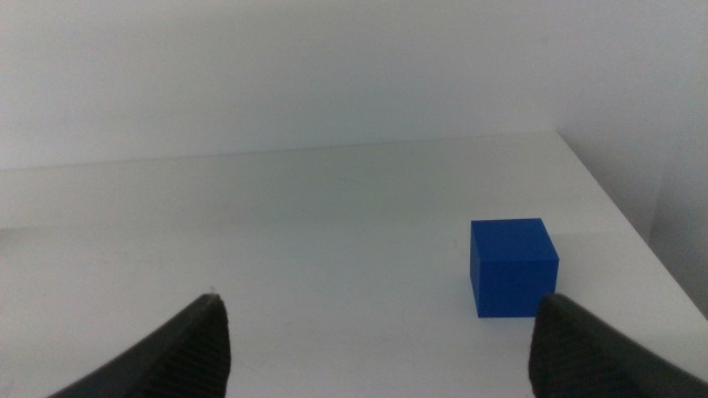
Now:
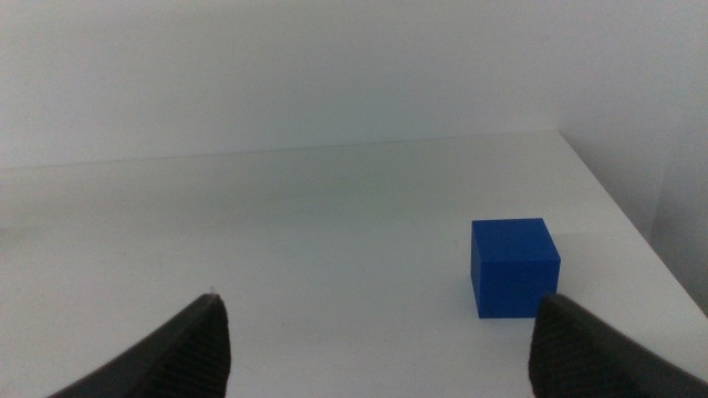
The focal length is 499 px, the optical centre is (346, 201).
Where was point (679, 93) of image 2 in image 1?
[678, 94]
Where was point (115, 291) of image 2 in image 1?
[115, 291]
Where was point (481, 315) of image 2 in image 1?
[481, 314]
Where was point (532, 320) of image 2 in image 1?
[532, 319]
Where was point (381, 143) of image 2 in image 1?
[380, 143]
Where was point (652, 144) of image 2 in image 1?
[650, 144]
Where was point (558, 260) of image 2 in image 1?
[556, 259]
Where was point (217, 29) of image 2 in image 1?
[217, 30]
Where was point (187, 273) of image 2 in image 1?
[187, 273]
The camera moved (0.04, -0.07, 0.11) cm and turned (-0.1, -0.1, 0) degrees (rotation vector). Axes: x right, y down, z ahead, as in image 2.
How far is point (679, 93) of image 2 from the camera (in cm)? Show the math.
Same point in image 1: (678, 94)
Lens distortion: small
With the camera's turn undone = (678, 94) rotated by (0.1, 0.1, 0) degrees = (679, 93)
Disparity in x = 679 - 679 = 0 px, too small to triangulate
Depth by eye: about 59.6 cm
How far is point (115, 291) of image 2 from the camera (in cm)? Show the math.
Same point in image 1: (115, 291)
Lens distortion: small
With the camera's turn undone = (115, 291) rotated by (0.1, 0.1, 0) degrees = (116, 290)
Disparity in x = 116 - 115 = 1 px, too small to triangulate
Depth by eye: about 41.5 cm
